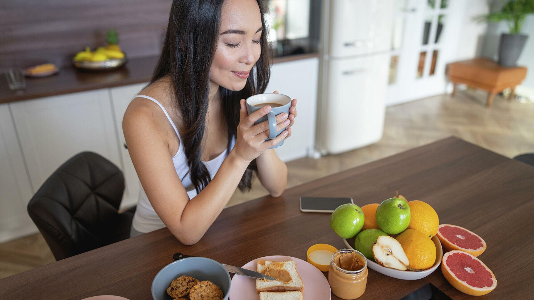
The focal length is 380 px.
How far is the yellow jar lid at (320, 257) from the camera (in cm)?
91.9
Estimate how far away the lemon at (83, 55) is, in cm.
235.4
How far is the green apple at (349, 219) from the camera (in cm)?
86.8
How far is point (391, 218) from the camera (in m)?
0.840
